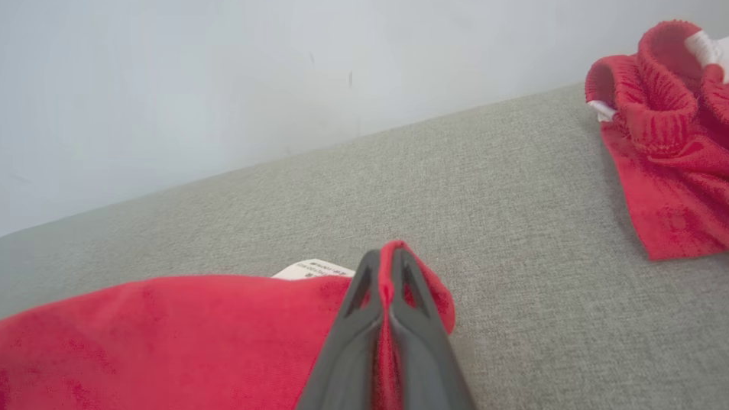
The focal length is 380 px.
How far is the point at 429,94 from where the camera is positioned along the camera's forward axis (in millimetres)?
425

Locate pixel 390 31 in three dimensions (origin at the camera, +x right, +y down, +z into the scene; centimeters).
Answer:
(2.7, -17.2, 39.5)

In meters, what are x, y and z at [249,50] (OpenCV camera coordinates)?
(-0.120, -0.162, 0.429)

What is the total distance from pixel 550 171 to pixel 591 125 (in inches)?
2.00

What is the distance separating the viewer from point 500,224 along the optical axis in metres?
0.169

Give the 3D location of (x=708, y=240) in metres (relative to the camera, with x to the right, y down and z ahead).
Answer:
(0.122, 0.012, 0.118)

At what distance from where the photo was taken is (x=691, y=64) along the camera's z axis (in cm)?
14.5

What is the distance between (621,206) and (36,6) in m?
0.575

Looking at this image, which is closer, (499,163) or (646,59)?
(646,59)

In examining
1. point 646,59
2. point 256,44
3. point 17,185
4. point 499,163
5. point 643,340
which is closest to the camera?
point 643,340

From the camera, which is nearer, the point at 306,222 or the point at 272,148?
the point at 306,222

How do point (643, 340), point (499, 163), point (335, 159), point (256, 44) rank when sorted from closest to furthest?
point (643, 340)
point (499, 163)
point (335, 159)
point (256, 44)

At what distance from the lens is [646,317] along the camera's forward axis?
114 mm

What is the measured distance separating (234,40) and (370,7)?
0.482ft

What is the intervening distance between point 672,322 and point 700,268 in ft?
0.089

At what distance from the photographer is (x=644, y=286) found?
0.122m

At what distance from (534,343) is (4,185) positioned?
76.7cm

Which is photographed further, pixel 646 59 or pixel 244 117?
pixel 244 117

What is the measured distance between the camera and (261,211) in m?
0.253

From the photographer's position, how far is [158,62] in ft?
1.482

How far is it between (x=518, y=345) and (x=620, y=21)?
0.376 m

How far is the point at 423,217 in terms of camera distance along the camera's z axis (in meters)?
0.191

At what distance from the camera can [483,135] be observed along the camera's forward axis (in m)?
0.244
